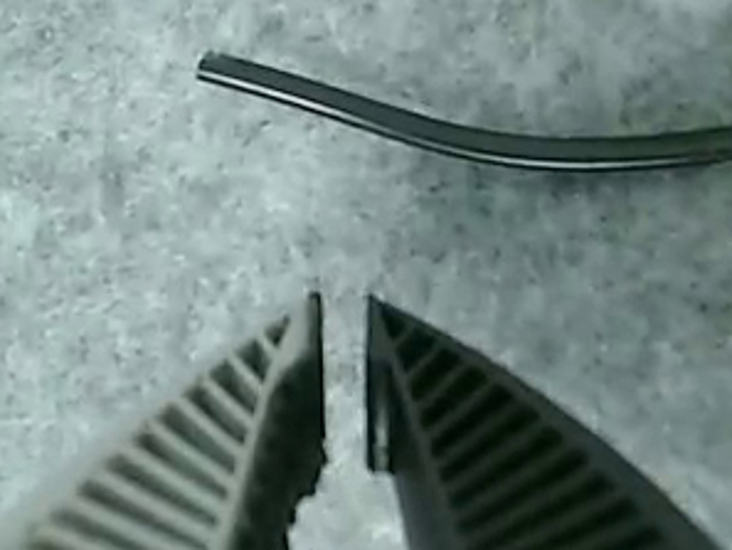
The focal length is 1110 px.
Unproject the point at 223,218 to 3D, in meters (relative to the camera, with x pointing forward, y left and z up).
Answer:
(0.170, 0.022, 0.009)

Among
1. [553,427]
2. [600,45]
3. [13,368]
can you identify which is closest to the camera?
[553,427]

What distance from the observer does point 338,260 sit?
165mm

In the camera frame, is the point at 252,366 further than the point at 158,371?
No

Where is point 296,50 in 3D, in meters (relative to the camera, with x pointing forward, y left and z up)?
(0.167, 0.011, 0.034)

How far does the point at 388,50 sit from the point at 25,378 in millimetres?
75

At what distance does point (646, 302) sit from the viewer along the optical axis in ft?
0.498

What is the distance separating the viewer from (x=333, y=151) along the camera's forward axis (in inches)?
6.50

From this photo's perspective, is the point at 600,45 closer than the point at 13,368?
Yes

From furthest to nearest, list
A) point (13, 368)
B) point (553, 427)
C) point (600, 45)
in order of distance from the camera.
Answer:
point (13, 368) > point (600, 45) > point (553, 427)

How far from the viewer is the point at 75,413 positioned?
0.576ft

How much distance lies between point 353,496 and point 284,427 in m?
0.057

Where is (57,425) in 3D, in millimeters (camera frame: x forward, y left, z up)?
(177, 46, -22)

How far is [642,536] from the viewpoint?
0.089 meters

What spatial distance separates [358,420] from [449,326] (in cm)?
1.9

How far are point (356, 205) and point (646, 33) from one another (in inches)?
1.92

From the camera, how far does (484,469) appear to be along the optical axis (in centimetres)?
9.9

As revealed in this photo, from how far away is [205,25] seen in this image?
0.562 feet

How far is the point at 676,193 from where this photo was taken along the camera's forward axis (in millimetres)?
151

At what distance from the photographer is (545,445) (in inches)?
3.97

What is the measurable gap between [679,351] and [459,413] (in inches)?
2.16

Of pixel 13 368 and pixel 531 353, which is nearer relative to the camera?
pixel 531 353
